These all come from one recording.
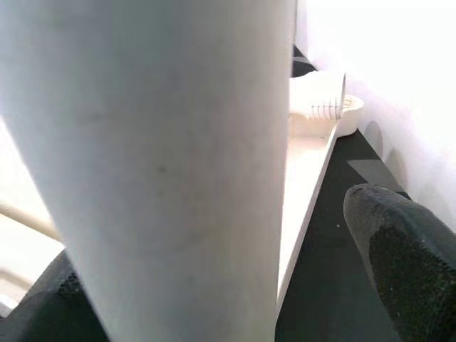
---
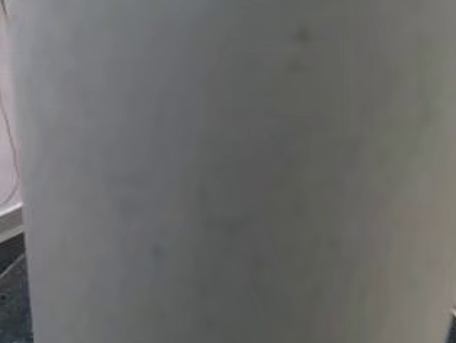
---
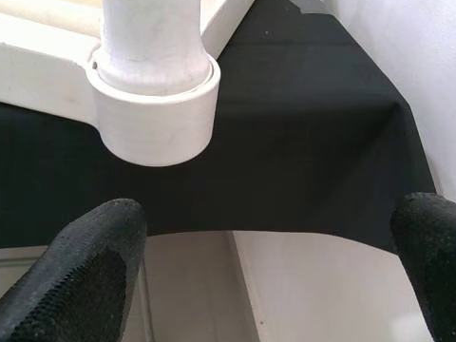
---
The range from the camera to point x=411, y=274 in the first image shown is 6.4 centimetres.
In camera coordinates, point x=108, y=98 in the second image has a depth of 4.9 centimetres.
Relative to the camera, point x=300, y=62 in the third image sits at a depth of 31.9 centimetres.
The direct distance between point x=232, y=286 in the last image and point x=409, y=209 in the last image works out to 89.5 centimetres.
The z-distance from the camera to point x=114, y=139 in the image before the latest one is 4.9 centimetres.
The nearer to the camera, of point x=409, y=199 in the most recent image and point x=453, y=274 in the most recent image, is point x=453, y=274 in the most recent image.
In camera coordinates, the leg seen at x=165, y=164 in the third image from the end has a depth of 4.7 centimetres.
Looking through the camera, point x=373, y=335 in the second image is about 5.7 centimetres away.
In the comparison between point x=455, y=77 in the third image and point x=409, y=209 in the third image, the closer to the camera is point x=409, y=209 in the third image.
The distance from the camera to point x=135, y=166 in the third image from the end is 4.5 centimetres.
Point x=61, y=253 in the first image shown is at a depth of 6.9 centimetres.
